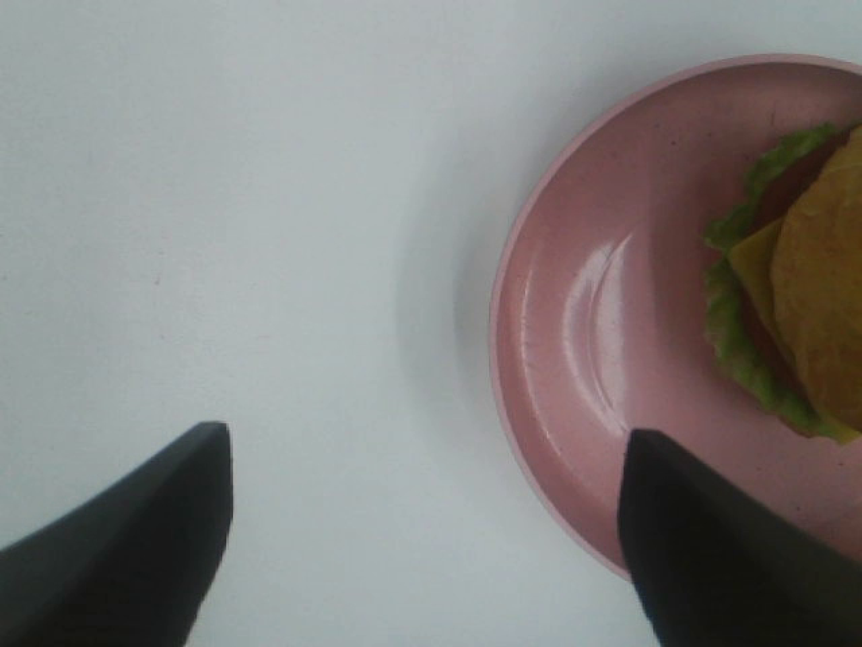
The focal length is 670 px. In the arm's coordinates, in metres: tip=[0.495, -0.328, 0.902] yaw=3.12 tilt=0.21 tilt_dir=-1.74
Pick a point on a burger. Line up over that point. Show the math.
Burger: pixel (808, 283)
Where the gripper would land: (411, 321)
Offset right in the picture ≈ 0.109 m
Offset up in the picture ≈ 0.025 m
Picture right, in the arm's axes = (cos(yaw), sin(yaw)) = (cos(3.12), sin(3.12)) = (-1.000, 0.022)
Picture up, in the arm's axes = (-sin(yaw), cos(yaw)) = (-0.022, -1.000)
Move = offset right × picture right + offset up × picture up = 0.109 × (-1.000, 0.022) + 0.025 × (-0.022, -1.000) = (-0.110, -0.023) m
Goal = tip + move = (0.495, -0.328) + (-0.110, -0.023) = (0.385, -0.351) m
Distance to move = √((-0.110)² + (-0.023)²) = 0.112 m
Lined up before moving (within 0.02 m)? 0.112 ≥ 0.02, so no
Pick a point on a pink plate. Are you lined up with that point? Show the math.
Pink plate: pixel (593, 310)
Where the gripper would land: (411, 321)
Offset right in the picture ≈ 0.070 m
Offset up in the picture ≈ 0.006 m
Picture right, in the arm's axes = (cos(yaw), sin(yaw)) = (cos(3.12), sin(3.12)) = (-1.000, 0.022)
Picture up, in the arm's axes = (-sin(yaw), cos(yaw)) = (-0.022, -1.000)
Move = offset right × picture right + offset up × picture up = 0.070 × (-1.000, 0.022) + 0.006 × (-0.022, -1.000) = (-0.070, -0.004) m
Goal = tip + move = (0.495, -0.328) + (-0.070, -0.004) = (0.425, -0.332) m
Distance to move = √((-0.070)² + (-0.004)²) = 0.070 m
Lined up (within 0.02 m)? 0.070 ≥ 0.02, so no
